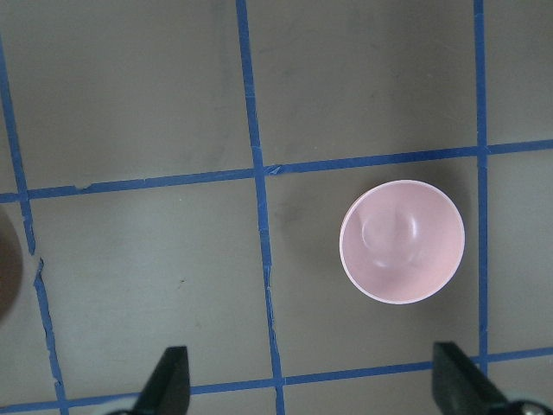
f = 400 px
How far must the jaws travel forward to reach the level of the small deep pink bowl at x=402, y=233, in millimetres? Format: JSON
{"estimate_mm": 273}
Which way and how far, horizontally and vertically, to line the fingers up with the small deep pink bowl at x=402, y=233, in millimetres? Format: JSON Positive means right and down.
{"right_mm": 118, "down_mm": -3}
